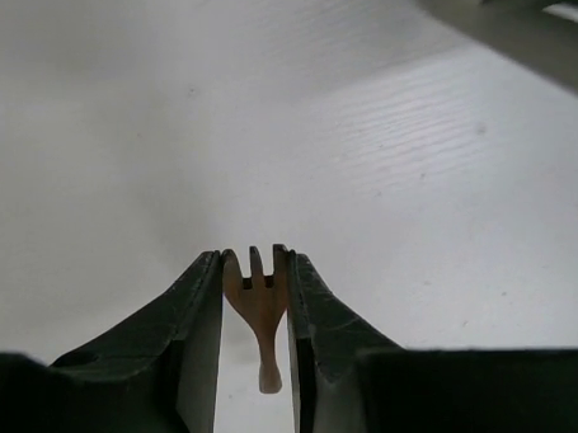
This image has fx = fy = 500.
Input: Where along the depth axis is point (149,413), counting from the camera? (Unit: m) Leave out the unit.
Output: 0.06
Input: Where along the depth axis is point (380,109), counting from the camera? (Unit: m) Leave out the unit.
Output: 0.22
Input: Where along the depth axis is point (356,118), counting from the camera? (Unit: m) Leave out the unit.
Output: 0.22
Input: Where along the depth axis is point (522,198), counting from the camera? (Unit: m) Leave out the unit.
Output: 0.26
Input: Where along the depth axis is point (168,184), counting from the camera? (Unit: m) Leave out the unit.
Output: 0.23
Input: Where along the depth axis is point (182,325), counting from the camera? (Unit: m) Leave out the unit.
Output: 0.09
